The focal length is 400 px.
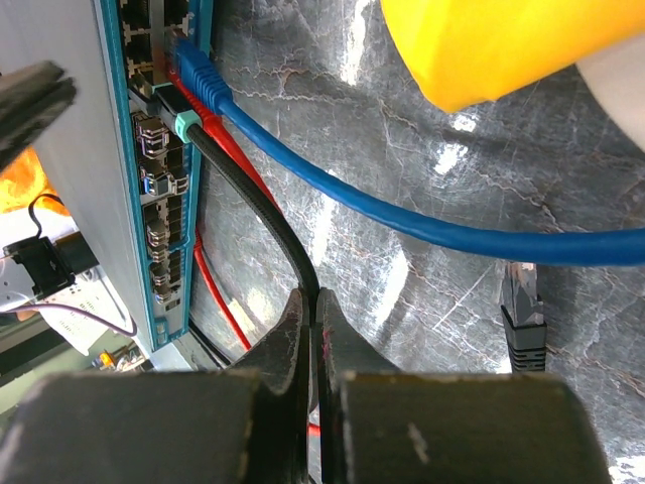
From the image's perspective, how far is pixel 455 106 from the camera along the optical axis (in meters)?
0.08

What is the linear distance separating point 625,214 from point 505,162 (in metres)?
0.03

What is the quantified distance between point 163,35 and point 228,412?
158 mm

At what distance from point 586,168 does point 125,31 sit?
15.1cm

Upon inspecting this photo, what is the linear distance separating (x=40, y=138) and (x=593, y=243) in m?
0.47

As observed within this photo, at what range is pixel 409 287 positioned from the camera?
0.16 meters

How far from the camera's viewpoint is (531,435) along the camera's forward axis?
0.03 meters

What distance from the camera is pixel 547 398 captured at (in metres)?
0.03

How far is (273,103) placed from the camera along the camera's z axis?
167mm

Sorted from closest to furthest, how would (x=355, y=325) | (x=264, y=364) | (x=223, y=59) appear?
(x=264, y=364), (x=223, y=59), (x=355, y=325)

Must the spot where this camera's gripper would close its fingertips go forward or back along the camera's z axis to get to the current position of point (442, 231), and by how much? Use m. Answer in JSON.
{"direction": "back", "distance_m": 0.059}

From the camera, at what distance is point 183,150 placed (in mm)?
208

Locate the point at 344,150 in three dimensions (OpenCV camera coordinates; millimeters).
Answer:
(9, -35, 149)

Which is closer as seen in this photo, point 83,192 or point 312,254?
point 312,254

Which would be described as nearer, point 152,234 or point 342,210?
point 342,210

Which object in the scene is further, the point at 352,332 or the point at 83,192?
the point at 83,192

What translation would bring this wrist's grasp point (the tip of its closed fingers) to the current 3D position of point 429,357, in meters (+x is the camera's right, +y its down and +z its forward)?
(0.049, 0.028, 0.019)

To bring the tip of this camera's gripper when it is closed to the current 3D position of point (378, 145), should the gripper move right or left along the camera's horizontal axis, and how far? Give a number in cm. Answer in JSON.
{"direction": "right", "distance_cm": 2.2}

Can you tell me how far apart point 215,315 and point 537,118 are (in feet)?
1.12

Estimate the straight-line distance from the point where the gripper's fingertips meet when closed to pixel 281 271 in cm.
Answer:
8.8

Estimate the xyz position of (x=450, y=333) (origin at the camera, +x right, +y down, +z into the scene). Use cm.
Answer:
(5.0, 3.5, 15.2)

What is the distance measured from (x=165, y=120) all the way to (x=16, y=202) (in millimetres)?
646

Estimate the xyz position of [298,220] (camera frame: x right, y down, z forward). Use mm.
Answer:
(-11, -11, 194)

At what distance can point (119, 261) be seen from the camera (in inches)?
13.24

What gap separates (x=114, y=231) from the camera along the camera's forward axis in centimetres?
29.3

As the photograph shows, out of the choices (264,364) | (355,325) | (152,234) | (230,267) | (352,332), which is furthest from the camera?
(230,267)

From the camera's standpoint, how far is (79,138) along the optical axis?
24.4 centimetres
